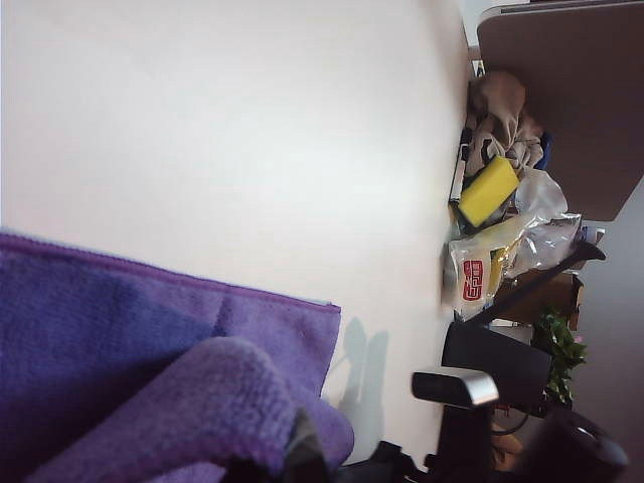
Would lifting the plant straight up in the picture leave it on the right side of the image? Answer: yes
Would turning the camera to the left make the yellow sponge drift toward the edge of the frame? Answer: yes
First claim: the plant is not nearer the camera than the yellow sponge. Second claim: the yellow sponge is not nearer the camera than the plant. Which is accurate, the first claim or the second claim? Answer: the first claim
